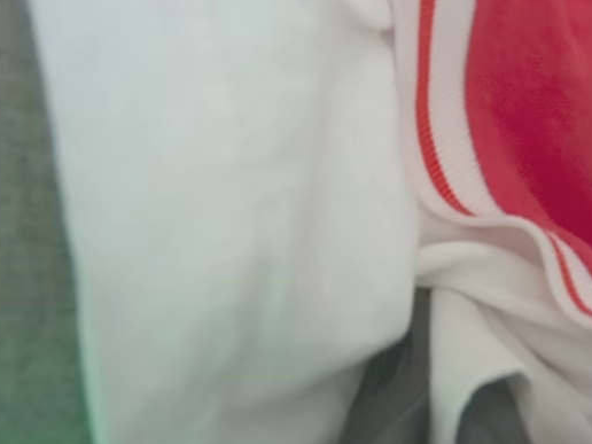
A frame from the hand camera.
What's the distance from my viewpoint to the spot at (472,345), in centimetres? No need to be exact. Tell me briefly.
Roughly 8cm.
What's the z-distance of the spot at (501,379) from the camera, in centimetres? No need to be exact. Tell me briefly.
Estimated at 8cm.
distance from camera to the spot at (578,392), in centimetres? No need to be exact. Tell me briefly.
I'd estimate 8cm.
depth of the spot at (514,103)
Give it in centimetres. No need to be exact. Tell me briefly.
Looks like 10cm.
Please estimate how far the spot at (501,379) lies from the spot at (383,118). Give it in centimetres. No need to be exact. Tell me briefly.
Somewhere around 4cm.
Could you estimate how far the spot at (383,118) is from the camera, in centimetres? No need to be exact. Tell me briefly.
9cm, roughly.
